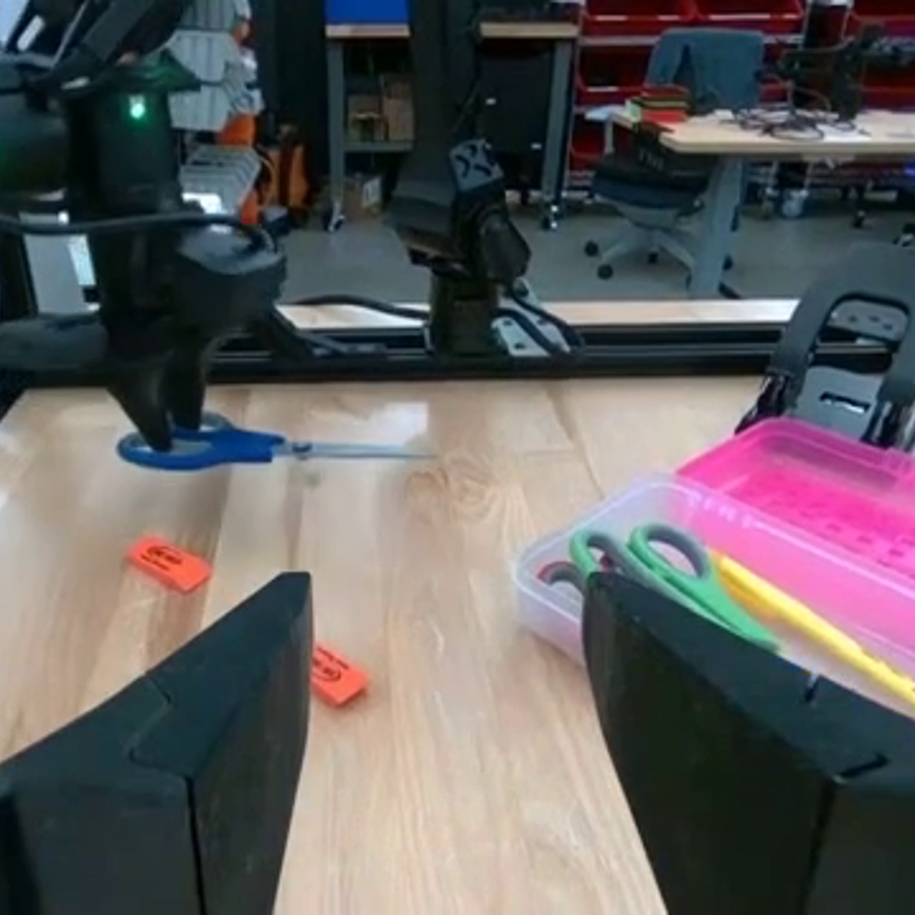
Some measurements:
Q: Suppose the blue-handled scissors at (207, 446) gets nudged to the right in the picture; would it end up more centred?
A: Yes.
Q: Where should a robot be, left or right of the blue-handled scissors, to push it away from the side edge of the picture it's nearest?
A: Left.
